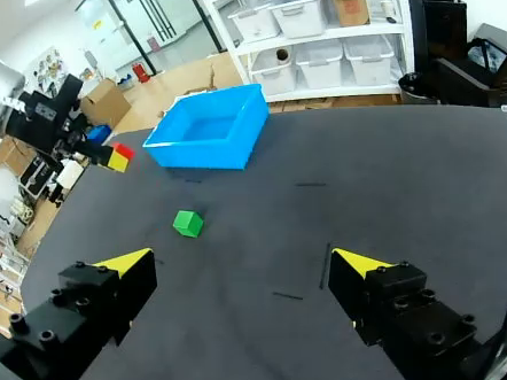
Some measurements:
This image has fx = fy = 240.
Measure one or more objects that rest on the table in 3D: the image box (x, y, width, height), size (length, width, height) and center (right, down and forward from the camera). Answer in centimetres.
green cube: [173, 210, 31, 28], [3.3, 3.2, 2.7], [-9.8, 5.6, 36.2] cm

